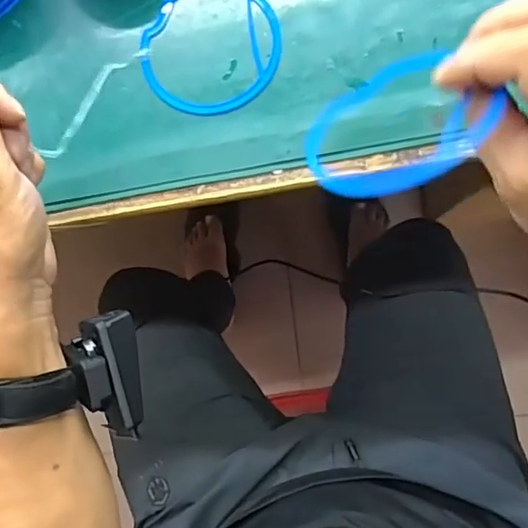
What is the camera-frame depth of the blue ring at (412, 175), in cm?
27.6
